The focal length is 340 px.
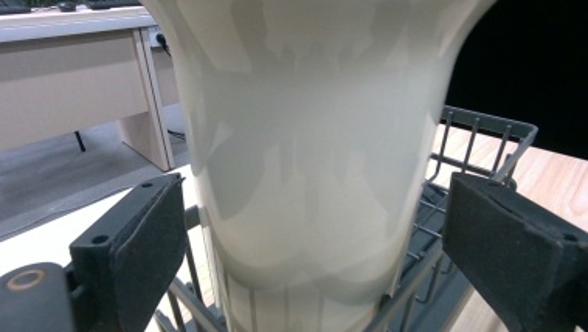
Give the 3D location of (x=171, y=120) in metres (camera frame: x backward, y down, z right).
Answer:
(-2.161, -0.297, -0.795)

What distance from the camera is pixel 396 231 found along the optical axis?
100 millimetres

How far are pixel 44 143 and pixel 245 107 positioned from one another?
8.015ft

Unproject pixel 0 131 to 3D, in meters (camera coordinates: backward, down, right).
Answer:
(-1.141, -0.122, -1.024)

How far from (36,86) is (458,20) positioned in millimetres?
1468

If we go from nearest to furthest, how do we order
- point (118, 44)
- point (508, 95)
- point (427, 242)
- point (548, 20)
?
point (427, 242) → point (548, 20) → point (508, 95) → point (118, 44)

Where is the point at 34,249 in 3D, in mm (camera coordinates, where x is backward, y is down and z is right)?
(-272, 69, -215)

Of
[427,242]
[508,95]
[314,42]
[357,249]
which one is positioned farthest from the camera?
[508,95]

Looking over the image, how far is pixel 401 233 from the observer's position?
4.06 inches

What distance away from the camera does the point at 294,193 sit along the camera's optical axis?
0.083m

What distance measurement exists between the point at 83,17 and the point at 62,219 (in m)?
1.233

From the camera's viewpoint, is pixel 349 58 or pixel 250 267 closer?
pixel 349 58

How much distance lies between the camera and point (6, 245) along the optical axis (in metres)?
0.275

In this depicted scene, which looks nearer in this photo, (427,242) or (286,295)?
(286,295)

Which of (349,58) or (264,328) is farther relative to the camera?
(264,328)

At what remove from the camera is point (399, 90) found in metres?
0.074

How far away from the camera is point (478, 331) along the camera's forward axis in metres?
0.208

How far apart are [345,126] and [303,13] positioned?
26 millimetres

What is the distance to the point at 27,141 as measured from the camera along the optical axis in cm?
120.5

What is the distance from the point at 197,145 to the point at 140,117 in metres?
1.732

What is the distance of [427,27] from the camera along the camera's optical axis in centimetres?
6.7

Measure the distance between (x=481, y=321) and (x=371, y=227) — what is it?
0.175m

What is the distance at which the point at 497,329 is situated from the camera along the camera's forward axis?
20.8 centimetres
